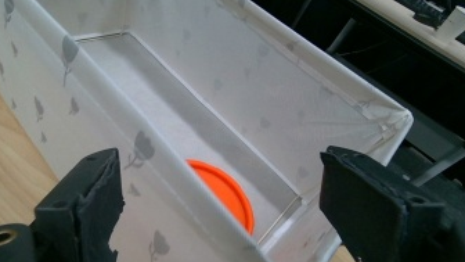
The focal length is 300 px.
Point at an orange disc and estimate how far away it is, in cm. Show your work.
Pixel: (223, 189)
Endpoints: (202, 161), (254, 221)
Apparent span = √((254 − 202)² + (221 − 161)²) = 79 px
True span ≈ 10.3 cm
Distance from the camera = focal length × true span / apparent span = 300 × 10.3 / 79 = 39.1 cm
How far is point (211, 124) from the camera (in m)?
0.492
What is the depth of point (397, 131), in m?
0.320
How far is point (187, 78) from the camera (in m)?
0.533
